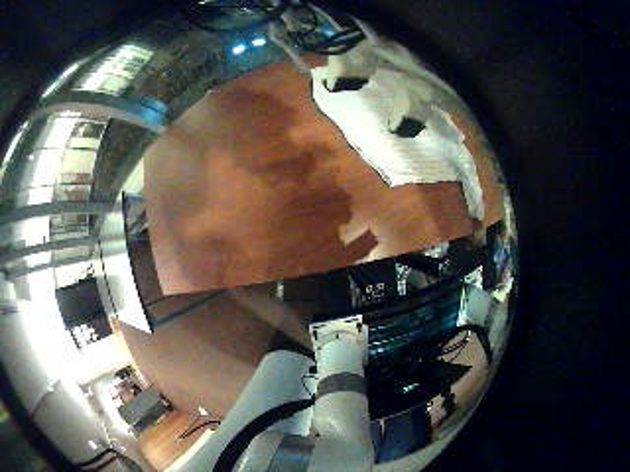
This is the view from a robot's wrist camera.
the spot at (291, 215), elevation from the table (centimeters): 0
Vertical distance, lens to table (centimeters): 28
